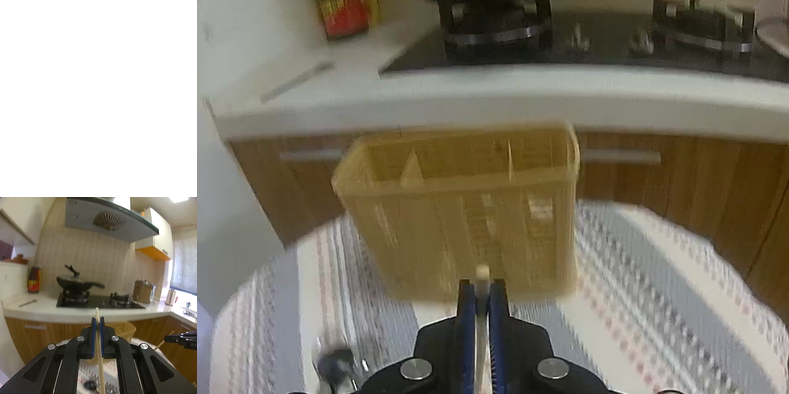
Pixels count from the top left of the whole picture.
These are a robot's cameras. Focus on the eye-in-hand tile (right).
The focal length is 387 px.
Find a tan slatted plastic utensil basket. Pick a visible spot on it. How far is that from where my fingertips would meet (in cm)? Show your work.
Where the fingertips would meet: pixel (484, 308), depth: about 12.9 cm
Tan slatted plastic utensil basket: pixel (464, 214), depth: about 28.2 cm
Ahead = object depth - fingertip depth = 28.2 - 12.9 = 15.3 cm
Right of the fingertips: about -1.4 cm
Down from the fingertips: about -2.7 cm
Straight-line distance = sqrt(ahead^2 + right^2 + down^2) = sqrt(15.3^2 + (-1.4)^2 + (-2.7)^2) = 15.6 cm
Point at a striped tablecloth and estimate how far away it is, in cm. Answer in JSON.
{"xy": [640, 327], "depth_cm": 30.3}
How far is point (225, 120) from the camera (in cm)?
59.9
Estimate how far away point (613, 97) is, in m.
0.431
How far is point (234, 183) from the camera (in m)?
0.670
